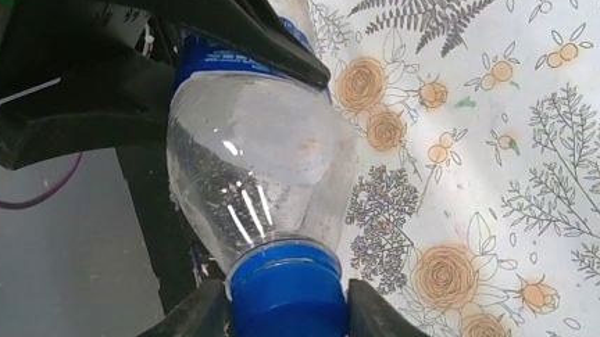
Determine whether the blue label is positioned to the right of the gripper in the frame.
no
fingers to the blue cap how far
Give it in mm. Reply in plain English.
The blue cap is 19mm away.
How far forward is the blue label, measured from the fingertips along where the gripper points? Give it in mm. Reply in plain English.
About 90mm.
